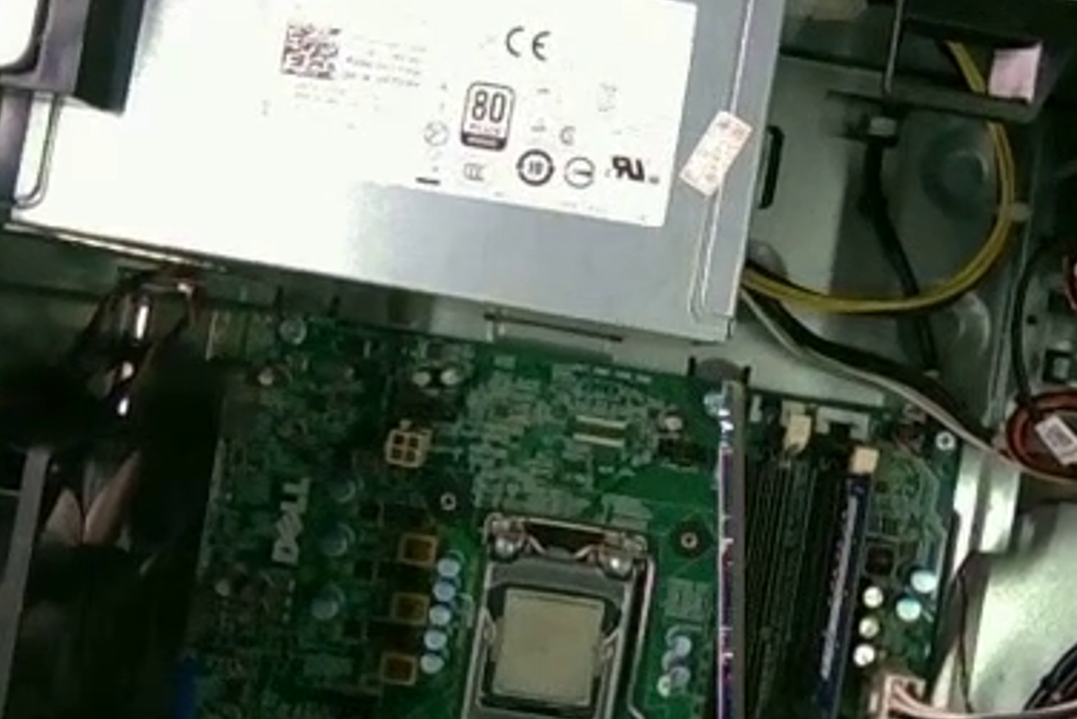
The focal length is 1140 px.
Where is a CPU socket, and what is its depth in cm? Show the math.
Location: (548, 660)
Endpoints: (479, 625), (625, 654)
Size in the image = √((625 - 479)² + (654 - 625)²) = 149 px
Actual size ≈ 4.5 cm
Depth = focal length × actual size / size in the image = 1140 × 4.5 / 149 = 34.4 cm
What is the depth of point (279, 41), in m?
0.209
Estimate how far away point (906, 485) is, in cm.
35.6
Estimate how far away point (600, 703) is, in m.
0.346
